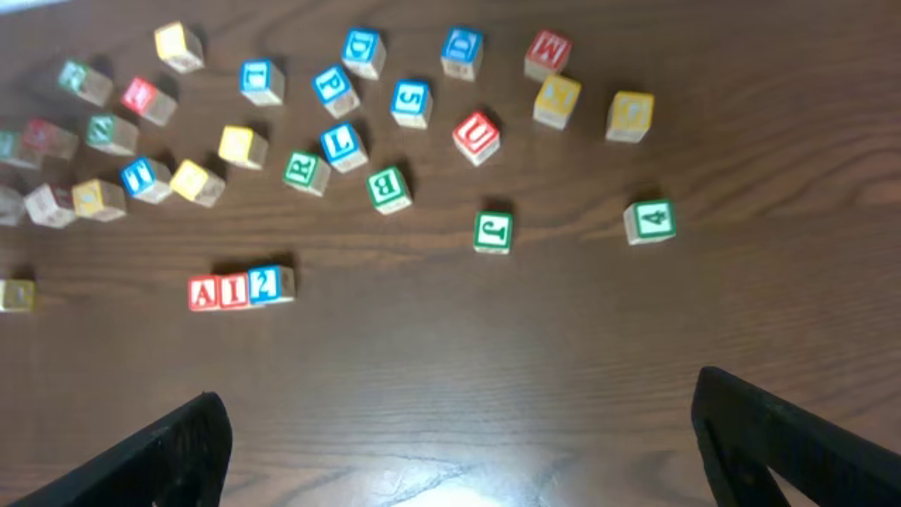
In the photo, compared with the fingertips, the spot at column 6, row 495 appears lower.
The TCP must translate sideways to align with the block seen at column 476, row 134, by 2.4 cm to the right.
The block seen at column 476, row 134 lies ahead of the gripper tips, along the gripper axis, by 33.1 cm.
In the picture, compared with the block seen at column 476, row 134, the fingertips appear lower.
